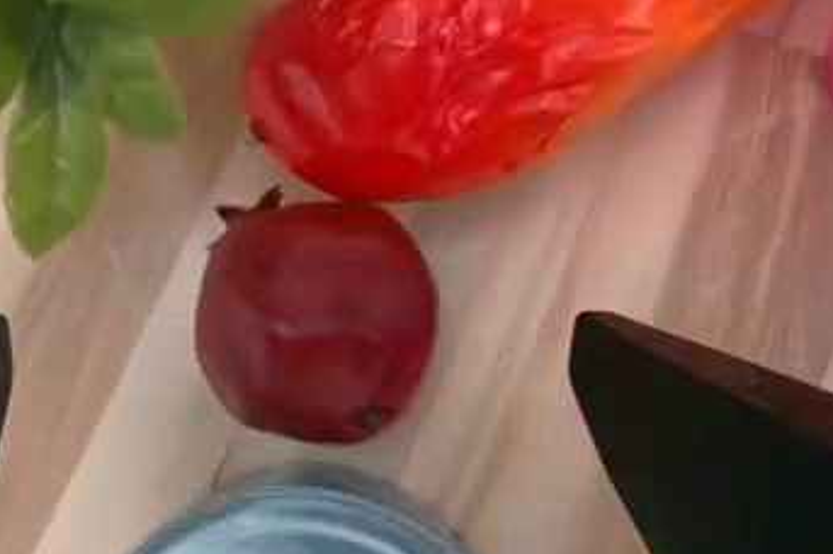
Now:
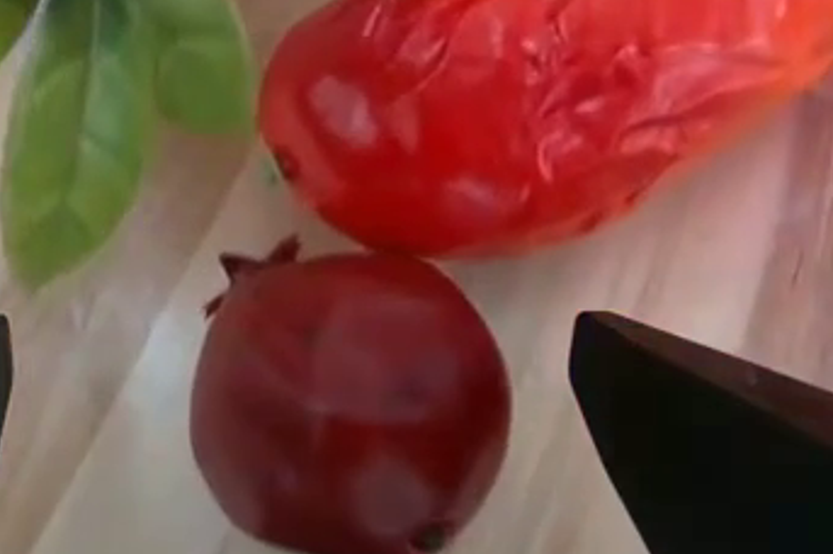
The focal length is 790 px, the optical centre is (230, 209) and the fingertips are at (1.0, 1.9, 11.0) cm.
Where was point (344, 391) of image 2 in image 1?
[296, 314]
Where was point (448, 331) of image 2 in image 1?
[385, 264]
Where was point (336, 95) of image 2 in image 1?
[294, 76]
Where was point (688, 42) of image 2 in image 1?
[571, 20]
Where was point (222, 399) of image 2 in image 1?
[213, 320]
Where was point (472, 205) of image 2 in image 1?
[404, 160]
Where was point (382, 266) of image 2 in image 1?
[336, 214]
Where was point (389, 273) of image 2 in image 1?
[341, 220]
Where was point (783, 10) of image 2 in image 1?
out of view
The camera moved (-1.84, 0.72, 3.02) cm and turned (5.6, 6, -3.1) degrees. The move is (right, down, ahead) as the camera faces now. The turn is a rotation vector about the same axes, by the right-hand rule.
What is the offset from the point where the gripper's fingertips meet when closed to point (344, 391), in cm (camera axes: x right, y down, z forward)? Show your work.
Match in image 1: (296, 314)
Lens distortion: small
Corrected for the turn = (296, 314) rotated by (-5.6, -6, 3.1) degrees = (206, 395)
Parallax in x = 206 − 344 = -138 px
Pixels from centre = 206 − 230 = -24 px
Depth = (focal length × move right − pixels from centre × move ahead) / parallax = (790 × (-1.84) − (-24) × 3.02) / (-138) = (-1453.6 − (-72.48)) / (-138) = -1381.12 / (-138) = 10.0 cm
Right of the camera = (x − centre x) × depth / focal length = (344 − 230) × 10.0 / 790 = 1.4 cm
Down from the camera = (y − centre y) × depth / focal length = (391 − 209) × 10.0 / 790 = 2.3 cm
From the fingertips = (right, down, depth) − fingertips = (1.4, 2.3, 10.0) − (1.0, 1.9, 11.0) = (0.4, 0.4, -1.0) cm
Would closing now pinch that exact spot? yes
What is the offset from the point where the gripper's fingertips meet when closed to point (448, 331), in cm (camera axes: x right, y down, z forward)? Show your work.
Match in image 1: (385, 264)
Lens distortion: small
Corrected for the turn = (385, 264) rotated by (-5.6, -6, 3.1) degrees = (297, 347)
Parallax in x = 297 − 448 = -151 px
Pixels from centre = 297 − 230 = 67 px
Depth = (focal length × move right − pixels from centre × move ahead) / parallax = (790 × (-1.84) − 67 × 3.02) / (-151) = (-1453.6 − 202.34) / (-151) = -1655.94 / (-151) = 11.0 cm
Right of the camera = (x − centre x) × depth / focal length = (448 − 230) × 11.0 / 790 = 3.0 cm
Down from the camera = (y − centre y) × depth / focal length = (331 − 209) × 11.0 / 790 = 1.7 cm
From the fingertips = (right, down, depth) − fingertips = (3.0, 1.7, 11.0) − (1.0, 1.9, 11.0) = (2.0, -0.2, 0.0) cm
Would closing now pinch that exact spot? yes
